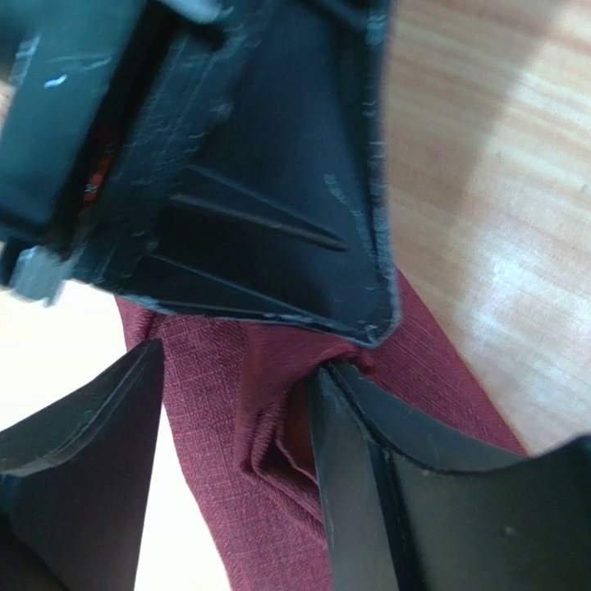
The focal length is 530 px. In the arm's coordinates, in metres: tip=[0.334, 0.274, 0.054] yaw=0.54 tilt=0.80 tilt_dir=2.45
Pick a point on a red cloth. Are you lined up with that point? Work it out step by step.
Red cloth: pixel (236, 364)
Where the gripper would land if lowered straight down: (247, 344)
Gap right in the picture ≈ -0.007 m
Gap up in the picture ≈ -0.009 m
Picture right, in the arm's axes = (cos(yaw), sin(yaw)) = (cos(0.54), sin(0.54)) = (0.858, 0.514)
Picture up, in the arm's axes = (-sin(yaw), cos(yaw)) = (-0.514, 0.858)
Move = gap right * picture right + gap up * picture up = -0.007 * (0.858, 0.514) + (-0.009) * (-0.514, 0.858) = (-0.001, -0.011) m
Goal = tip + move = (0.334, 0.274) + (-0.001, -0.011) = (0.333, 0.263) m
Distance to move = sqrt((-0.001)^2 + (-0.011)^2) = 0.011 m
Lined up (within 0.02 m)? 0.011 < 0.02, so yes
